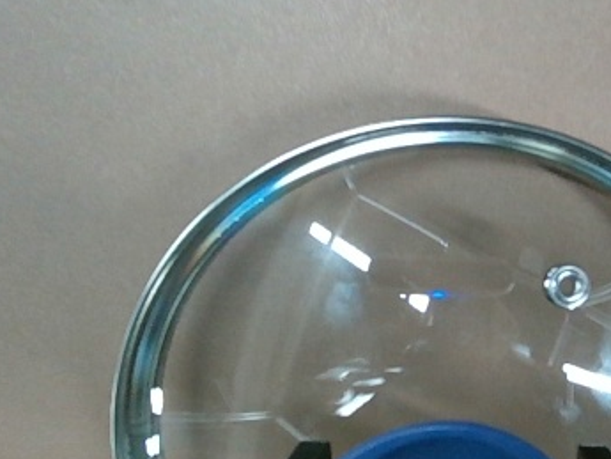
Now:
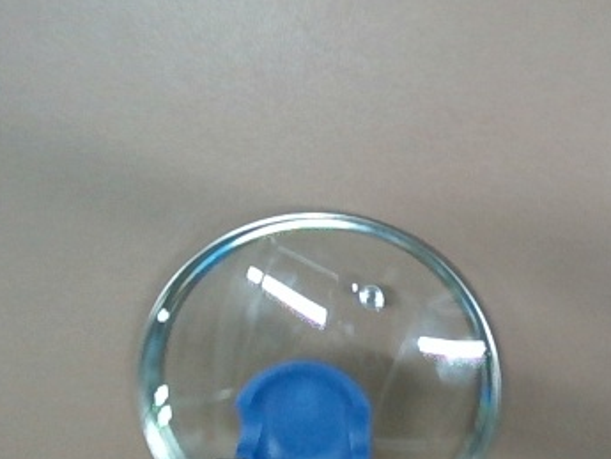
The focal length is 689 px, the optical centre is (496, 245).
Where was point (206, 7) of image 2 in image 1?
out of view
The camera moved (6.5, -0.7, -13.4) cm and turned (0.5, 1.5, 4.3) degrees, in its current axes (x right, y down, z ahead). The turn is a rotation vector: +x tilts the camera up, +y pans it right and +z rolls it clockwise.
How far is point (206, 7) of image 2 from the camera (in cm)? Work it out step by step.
Match in image 1: out of view, so can't triangulate
Estimated depth ≈ 30.2 cm
